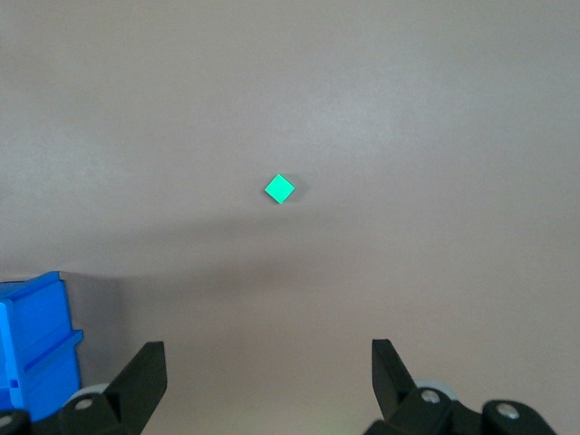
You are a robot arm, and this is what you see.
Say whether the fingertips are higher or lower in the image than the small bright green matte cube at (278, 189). lower
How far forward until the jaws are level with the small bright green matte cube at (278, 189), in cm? 42.0cm
